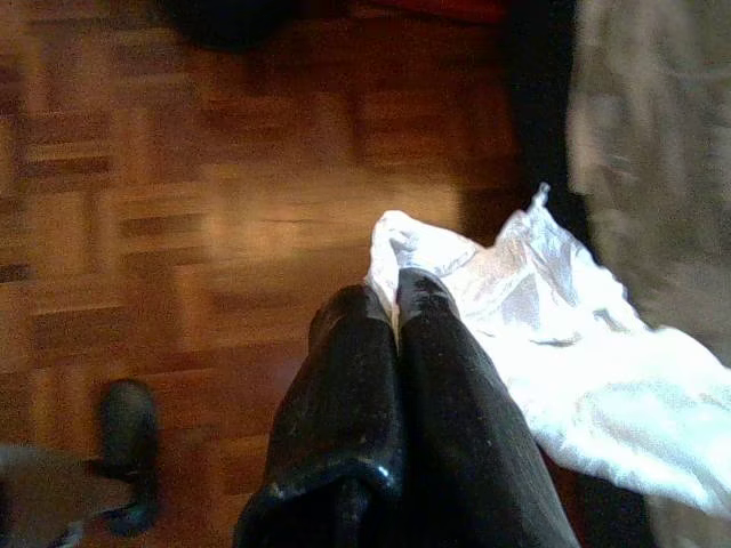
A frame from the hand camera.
distance camera to the spot at pixel (592,223) = 503 millimetres
distance camera to the spot at pixel (639,162) = 432 millimetres
distance camera to the spot at pixel (45,411) = 645 millimetres
distance camera to the spot at pixel (163,371) = 658 millimetres
